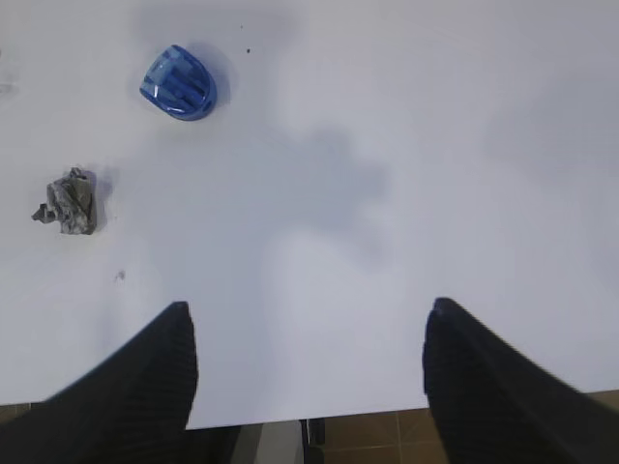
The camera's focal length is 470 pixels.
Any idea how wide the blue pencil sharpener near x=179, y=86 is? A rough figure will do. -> Somewhere near 4 centimeters.
